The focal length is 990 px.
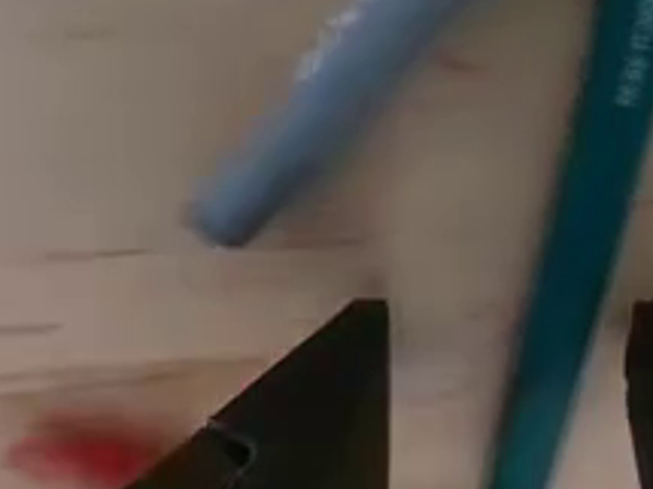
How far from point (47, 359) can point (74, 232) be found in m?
0.02

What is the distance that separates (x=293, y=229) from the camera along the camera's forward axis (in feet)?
0.35

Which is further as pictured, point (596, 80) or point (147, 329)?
point (147, 329)

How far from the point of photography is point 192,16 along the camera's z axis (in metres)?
0.10

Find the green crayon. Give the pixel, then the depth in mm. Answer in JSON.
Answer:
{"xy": [602, 171], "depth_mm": 95}

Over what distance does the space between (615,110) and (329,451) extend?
0.04 metres

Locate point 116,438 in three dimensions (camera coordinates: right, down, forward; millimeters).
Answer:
(-26, 24, 128)

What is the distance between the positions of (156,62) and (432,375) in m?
0.05

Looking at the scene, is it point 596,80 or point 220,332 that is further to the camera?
point 220,332

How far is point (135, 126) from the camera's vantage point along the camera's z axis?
0.338 ft

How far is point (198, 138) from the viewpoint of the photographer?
103 mm

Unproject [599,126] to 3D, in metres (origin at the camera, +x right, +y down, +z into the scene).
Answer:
(0.026, -0.011, 0.093)

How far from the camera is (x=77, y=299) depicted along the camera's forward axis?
0.382 feet

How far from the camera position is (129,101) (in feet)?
0.33

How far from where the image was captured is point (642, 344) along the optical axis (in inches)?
3.89

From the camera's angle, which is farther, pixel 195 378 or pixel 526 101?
pixel 195 378

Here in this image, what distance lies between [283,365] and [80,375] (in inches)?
1.72

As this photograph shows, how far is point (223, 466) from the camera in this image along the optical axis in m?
0.07
